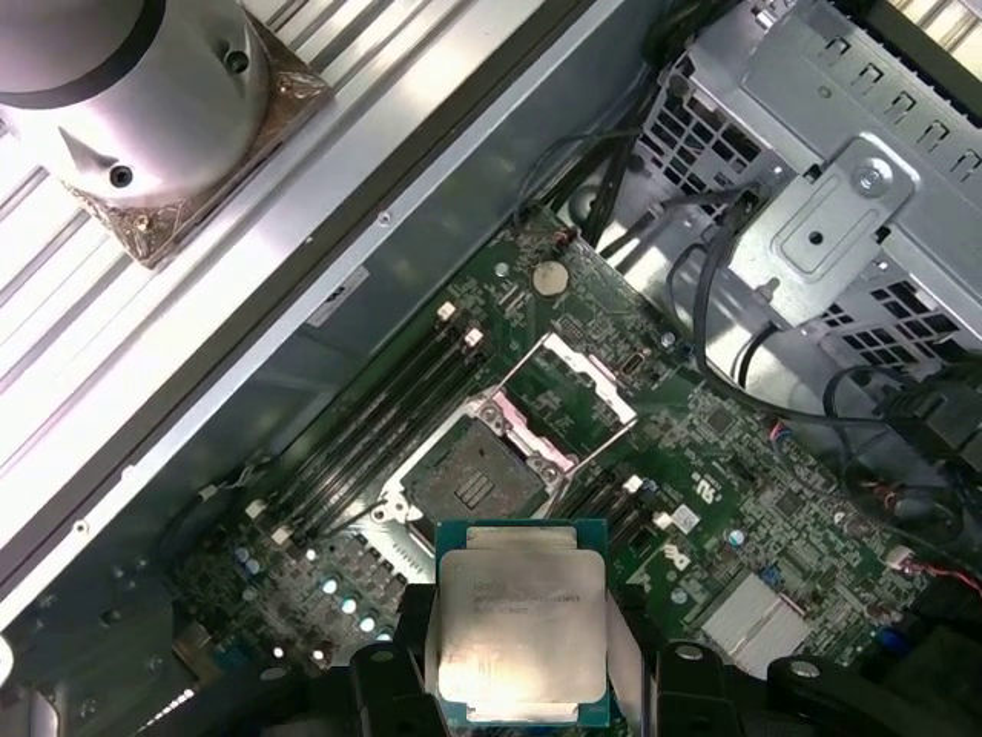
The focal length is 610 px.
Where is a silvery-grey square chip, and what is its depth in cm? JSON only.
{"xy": [523, 614], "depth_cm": 15.4}
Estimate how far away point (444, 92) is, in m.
0.38
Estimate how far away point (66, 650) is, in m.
0.22
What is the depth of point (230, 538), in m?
0.34
